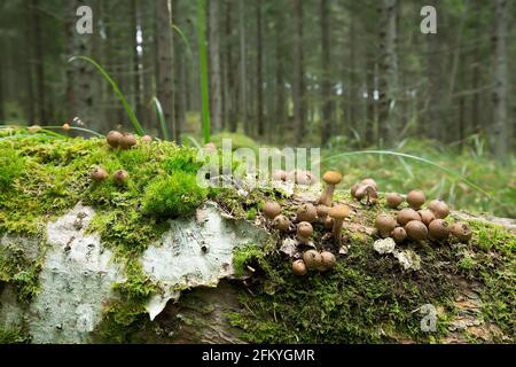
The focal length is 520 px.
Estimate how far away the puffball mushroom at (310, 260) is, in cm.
55.3
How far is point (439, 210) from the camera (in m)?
0.637
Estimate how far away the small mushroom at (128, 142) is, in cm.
67.4
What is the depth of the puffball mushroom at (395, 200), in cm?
68.2
